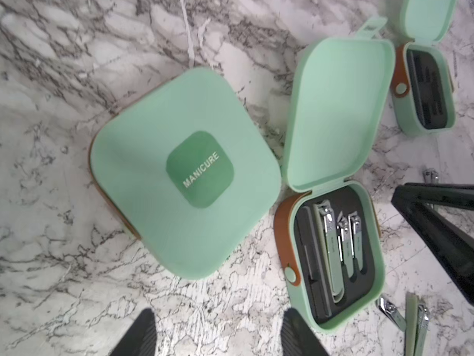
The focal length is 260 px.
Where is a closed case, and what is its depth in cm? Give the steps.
Pixel: (184, 172)
Edge pixels: (138, 101), (240, 241)
Span in pixels = sqrt((240 - 138)**2 + (241 - 101)**2) = 173 px
Physical span ~ 10.2 cm
Depth = focal length * physical span / span in pixels = 260 * 10.2 / 173 = 15.3 cm
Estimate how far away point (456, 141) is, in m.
0.37
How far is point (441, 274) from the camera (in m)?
0.32
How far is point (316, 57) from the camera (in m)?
0.16
